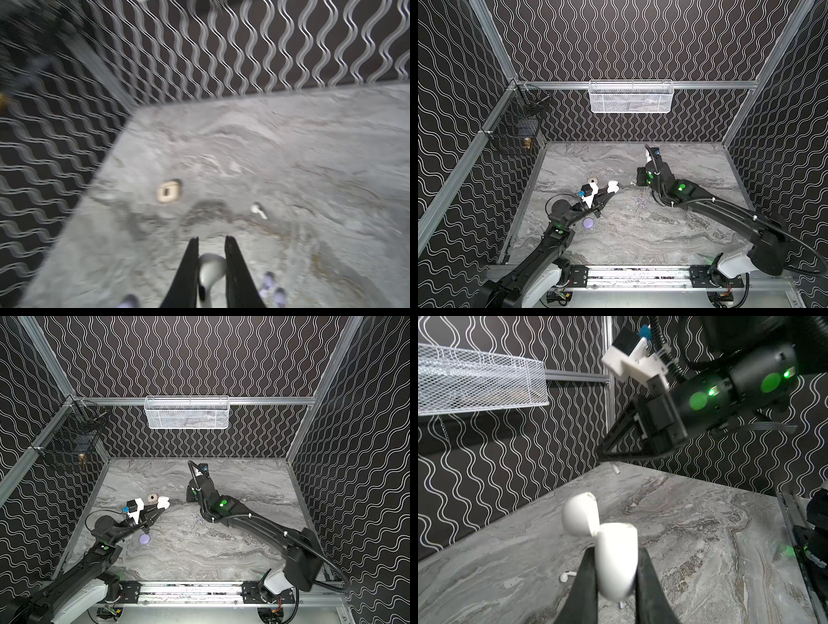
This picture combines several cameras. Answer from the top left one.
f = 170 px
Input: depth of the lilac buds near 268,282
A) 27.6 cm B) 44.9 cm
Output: A
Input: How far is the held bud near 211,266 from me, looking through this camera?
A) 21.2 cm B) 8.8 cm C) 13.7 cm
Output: B
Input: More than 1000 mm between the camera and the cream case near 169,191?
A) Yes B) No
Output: B
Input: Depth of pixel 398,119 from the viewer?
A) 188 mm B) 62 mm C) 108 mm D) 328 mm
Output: D
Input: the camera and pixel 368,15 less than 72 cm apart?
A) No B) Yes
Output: B
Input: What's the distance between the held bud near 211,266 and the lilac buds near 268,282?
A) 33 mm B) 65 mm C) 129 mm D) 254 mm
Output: D
